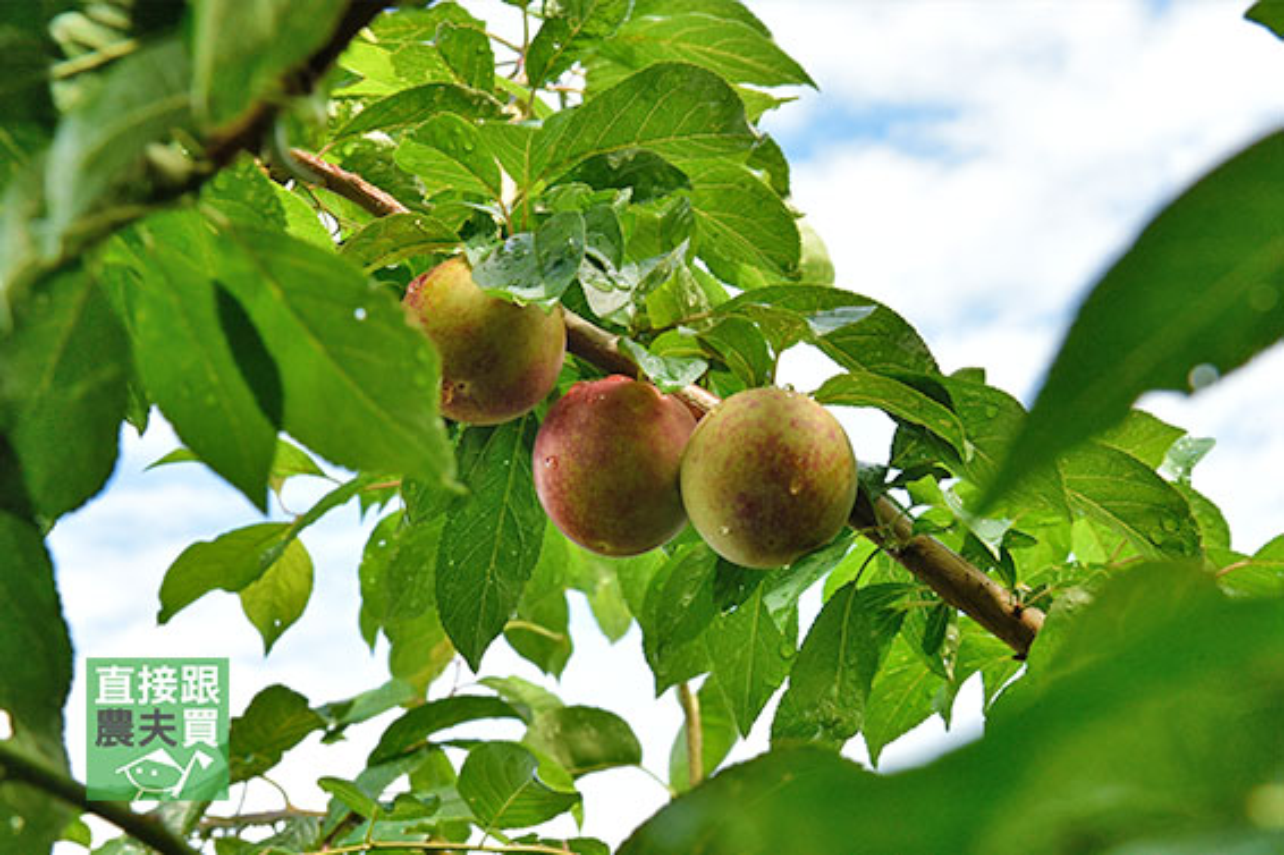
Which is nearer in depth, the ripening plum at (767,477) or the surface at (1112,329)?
The surface at (1112,329).
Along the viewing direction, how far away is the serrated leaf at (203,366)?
13.8in.
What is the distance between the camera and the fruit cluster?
21.6in.
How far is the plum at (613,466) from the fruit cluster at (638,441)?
0.4in.
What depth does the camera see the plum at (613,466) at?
21.5in.
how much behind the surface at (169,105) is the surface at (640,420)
9.7in.
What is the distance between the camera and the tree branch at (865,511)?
22.5in.
